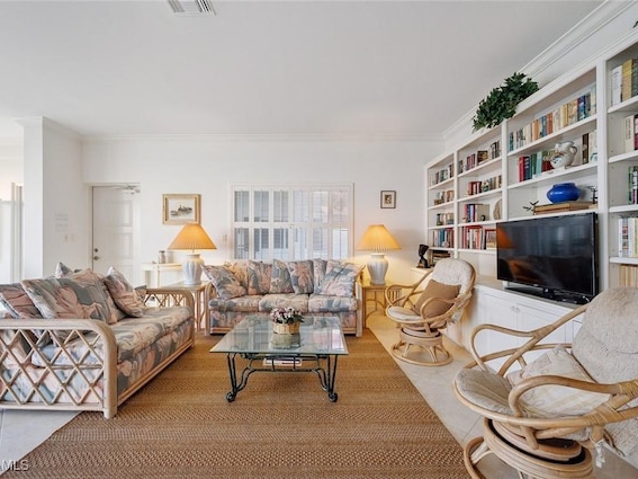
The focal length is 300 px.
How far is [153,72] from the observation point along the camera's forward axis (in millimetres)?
2704

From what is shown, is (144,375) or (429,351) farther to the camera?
(429,351)

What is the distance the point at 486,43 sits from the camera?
2.36 metres

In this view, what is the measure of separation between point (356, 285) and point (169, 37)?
294cm

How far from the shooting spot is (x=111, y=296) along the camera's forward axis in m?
2.58

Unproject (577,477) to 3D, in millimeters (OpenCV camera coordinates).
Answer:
(980, 901, 1155)

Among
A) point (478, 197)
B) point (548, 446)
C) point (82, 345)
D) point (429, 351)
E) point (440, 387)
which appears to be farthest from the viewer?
point (478, 197)

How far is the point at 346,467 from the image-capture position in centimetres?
149

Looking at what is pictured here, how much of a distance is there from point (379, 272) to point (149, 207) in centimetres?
352

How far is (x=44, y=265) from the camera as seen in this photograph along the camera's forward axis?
3.84 meters

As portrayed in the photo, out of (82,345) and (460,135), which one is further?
(460,135)

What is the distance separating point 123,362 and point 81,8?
2.37 meters

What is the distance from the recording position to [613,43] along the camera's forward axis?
1.76 m

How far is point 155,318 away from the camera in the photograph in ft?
8.45

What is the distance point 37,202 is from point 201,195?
204 centimetres

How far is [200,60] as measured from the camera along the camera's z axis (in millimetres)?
2516

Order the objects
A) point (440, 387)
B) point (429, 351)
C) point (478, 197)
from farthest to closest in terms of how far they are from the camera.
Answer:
point (478, 197)
point (429, 351)
point (440, 387)

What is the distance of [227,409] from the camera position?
1.94m

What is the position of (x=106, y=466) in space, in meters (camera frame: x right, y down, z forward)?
(-1.07, 1.14, 1.47)

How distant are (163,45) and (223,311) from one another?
261 cm

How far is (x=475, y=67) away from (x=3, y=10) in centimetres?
360

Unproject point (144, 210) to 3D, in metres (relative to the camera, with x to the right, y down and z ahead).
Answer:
(-2.64, -0.44, 4.43)

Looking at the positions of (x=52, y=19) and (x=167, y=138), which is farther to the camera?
(x=167, y=138)
